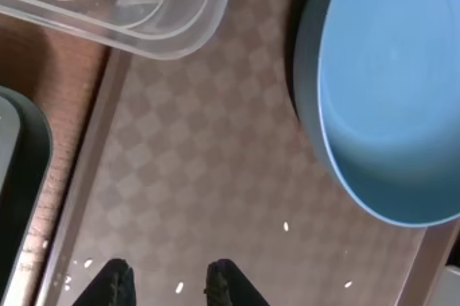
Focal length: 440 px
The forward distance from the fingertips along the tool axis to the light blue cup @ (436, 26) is 22 centimetres.
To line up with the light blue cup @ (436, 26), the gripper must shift right.
